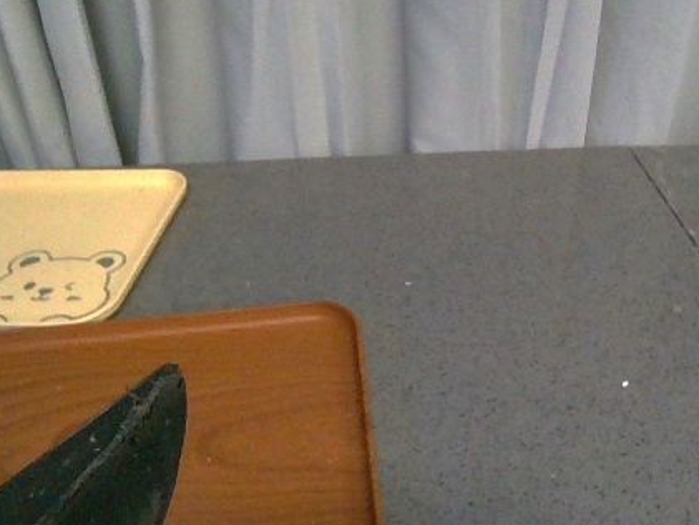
Distance of pixel (560, 374) from the lens?
Answer: roughly 0.422m
Depth of pixel (367, 374) from the viewer?
Answer: roughly 0.435m
Does pixel (55, 266) appear deeper in the image than pixel (215, 326)?
Answer: yep
For this image, determine the depth of pixel (251, 152).
Answer: roughly 0.698m
How far are pixel (251, 152) and pixel (655, 37) from each other?
Answer: roughly 0.414m
Pixel (326, 293) is how far from the camera?
Answer: roughly 0.508m
Could you work out the distance between pixel (560, 374) and pixel (326, 293)?
Answer: roughly 0.183m
